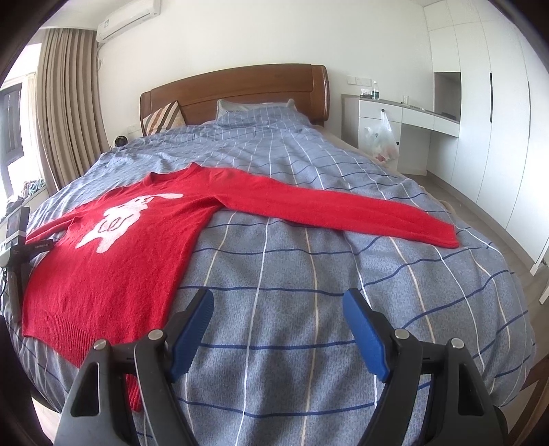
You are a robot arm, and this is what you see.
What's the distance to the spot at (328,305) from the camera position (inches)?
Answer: 6.2 in
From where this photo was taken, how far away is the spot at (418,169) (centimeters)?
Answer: 197.5 cm
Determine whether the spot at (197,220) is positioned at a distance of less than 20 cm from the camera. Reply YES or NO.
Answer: NO
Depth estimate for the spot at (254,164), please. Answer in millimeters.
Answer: 465 mm
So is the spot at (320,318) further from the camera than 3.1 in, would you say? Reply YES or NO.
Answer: YES
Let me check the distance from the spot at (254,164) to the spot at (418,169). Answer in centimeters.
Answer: 235.2 cm
